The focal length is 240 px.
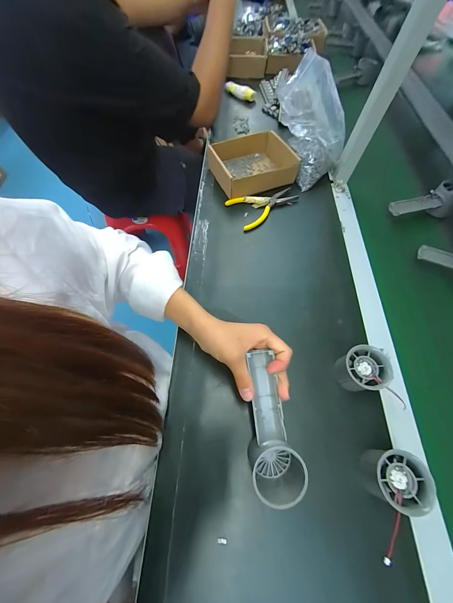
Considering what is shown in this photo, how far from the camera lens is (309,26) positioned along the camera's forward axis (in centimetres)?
89.5

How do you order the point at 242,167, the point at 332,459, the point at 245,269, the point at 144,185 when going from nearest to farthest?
the point at 332,459
the point at 245,269
the point at 242,167
the point at 144,185

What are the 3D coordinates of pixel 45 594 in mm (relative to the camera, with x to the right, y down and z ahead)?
(-107, 174, 140)

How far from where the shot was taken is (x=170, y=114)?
61.6cm

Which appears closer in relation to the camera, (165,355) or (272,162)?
(165,355)

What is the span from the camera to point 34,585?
0.439 ft

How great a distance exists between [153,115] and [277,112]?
0.369 meters

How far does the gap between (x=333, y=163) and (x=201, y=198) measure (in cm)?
31.2

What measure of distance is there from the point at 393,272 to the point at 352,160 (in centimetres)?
40.2

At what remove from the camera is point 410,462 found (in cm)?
25.8

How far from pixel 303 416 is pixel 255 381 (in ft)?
0.394

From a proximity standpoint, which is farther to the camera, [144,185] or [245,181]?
[144,185]

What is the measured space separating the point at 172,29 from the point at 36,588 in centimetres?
199.3

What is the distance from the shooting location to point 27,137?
2.102ft

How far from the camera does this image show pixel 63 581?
14.9 centimetres

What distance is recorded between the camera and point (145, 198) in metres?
0.873

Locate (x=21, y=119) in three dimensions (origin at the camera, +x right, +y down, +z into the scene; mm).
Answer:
(-525, -466, 603)

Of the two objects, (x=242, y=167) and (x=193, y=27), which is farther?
(x=193, y=27)

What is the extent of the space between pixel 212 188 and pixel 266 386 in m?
0.460

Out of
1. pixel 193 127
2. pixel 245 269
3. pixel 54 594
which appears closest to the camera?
pixel 54 594

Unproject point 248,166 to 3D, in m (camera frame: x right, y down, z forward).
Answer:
(0.055, -0.338, 0.587)

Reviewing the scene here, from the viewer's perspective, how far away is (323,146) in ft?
1.666

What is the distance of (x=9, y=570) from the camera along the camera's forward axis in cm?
12.3
